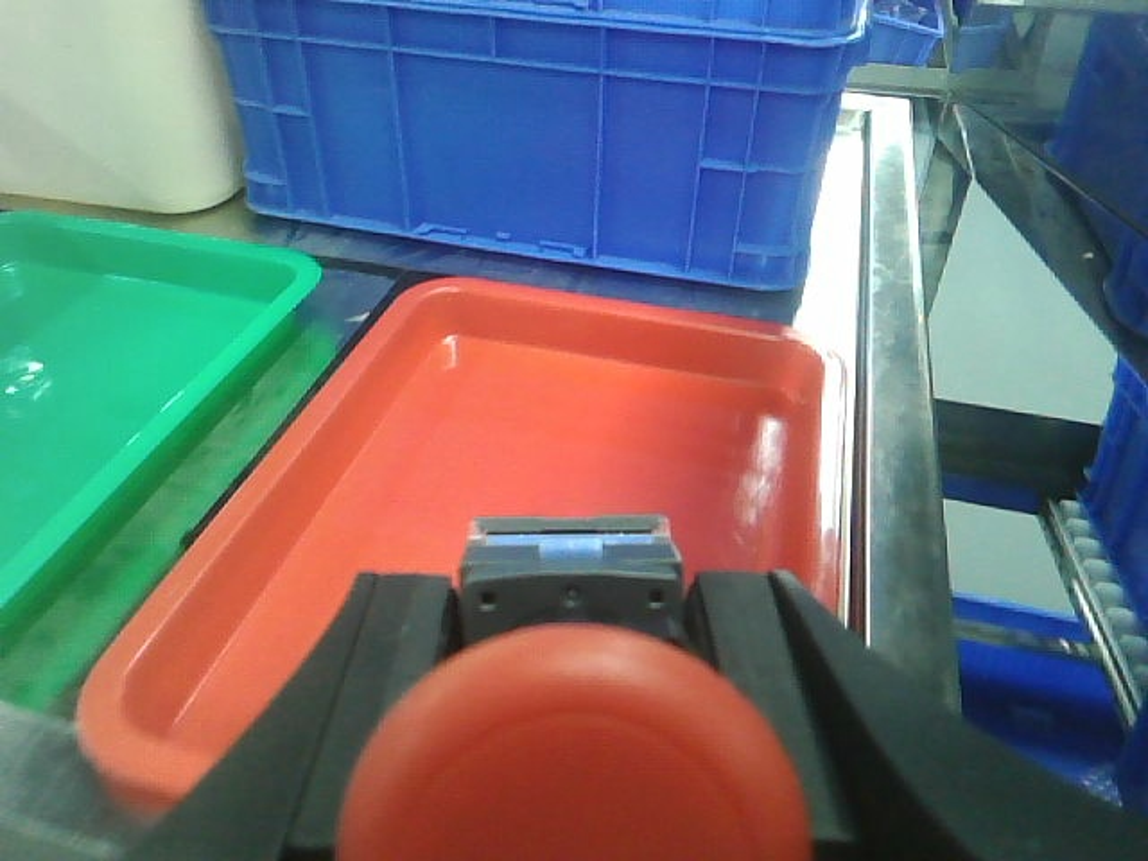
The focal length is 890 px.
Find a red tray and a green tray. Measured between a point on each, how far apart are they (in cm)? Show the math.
Red tray: at (492, 399), depth ≈ 49.6 cm
Green tray: at (137, 330), depth ≈ 54.7 cm
Difference in the image plane ≈ 22.6 cm
Depth difference = 54.7 − 49.6 = 5.1 cm
Total distance = √(difference in the image plane² + depth difference²) = √(22.6² + 5.1²) = 23.2 cm
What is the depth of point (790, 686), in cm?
9.7
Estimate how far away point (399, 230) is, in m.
0.638
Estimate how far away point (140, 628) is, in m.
0.336
